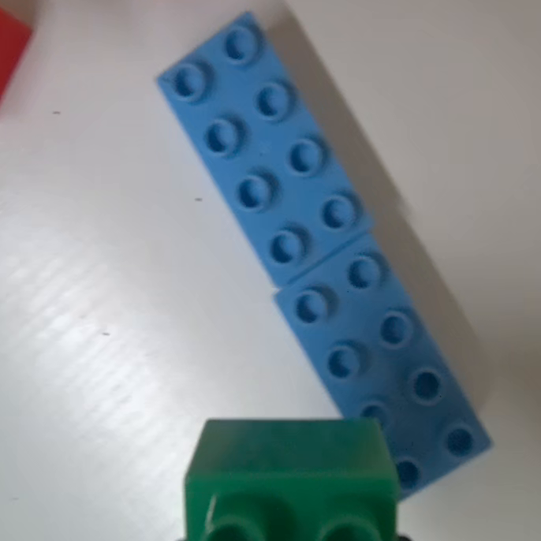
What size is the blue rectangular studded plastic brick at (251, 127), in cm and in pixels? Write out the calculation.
Real size ≈ 6.3 cm
Edges: (202, 44), (327, 256)
Size in pixels = √((327 − 202)² + (256 − 44)²) = 246 px
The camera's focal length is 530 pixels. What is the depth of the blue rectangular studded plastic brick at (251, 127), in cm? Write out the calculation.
Depth = focal length × real size / size in pixels = 530 × 6.3 / 246 = 13.6 cm
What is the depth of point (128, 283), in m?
0.167
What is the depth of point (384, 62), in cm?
15.8
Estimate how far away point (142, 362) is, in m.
0.168
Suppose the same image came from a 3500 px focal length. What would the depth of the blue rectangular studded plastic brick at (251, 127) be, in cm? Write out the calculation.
Depth = focal length × real size / size in pixels = 3500 × 6.3 / 246 = 89.6 cm
